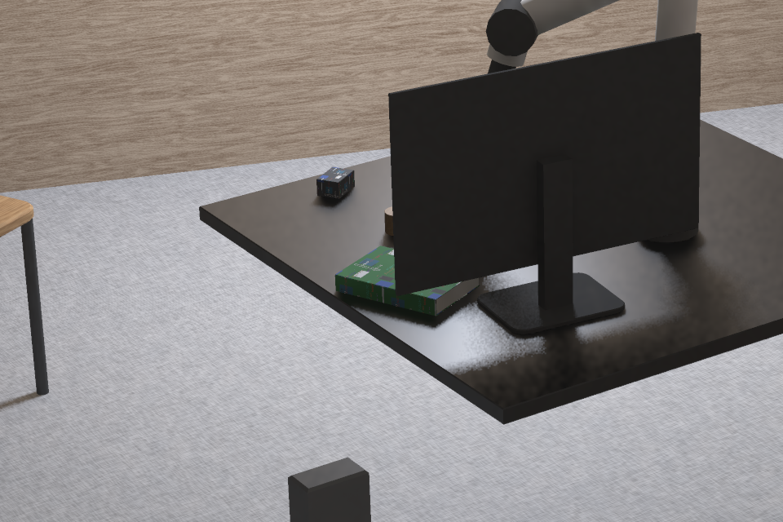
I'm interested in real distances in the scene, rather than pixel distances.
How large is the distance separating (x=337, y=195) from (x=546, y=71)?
0.764 m

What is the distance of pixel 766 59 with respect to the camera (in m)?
7.761

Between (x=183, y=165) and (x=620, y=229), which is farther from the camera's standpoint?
(x=183, y=165)

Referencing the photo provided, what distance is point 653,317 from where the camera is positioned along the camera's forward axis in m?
4.763

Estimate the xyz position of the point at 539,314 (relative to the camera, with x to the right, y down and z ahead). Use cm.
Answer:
(25.4, 9.2, 476.7)

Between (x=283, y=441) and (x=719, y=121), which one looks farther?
(x=719, y=121)

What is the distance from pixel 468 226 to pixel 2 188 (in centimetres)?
297.0

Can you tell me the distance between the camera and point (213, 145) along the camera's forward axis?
749.6 cm

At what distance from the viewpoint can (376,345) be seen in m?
6.492

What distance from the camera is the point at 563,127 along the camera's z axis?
4692 mm

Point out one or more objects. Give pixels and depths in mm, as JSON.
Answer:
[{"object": "box", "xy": [335, 183], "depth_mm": 5273}]

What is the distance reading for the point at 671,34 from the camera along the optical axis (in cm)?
490.1

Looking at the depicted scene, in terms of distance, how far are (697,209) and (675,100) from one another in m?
0.217

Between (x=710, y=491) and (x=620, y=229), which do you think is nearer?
(x=620, y=229)

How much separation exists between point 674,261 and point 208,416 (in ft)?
5.123

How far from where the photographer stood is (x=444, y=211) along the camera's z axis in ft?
15.263

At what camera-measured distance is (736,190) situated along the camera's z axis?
17.257ft

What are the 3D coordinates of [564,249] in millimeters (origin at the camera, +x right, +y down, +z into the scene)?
(296, -19, 4753)
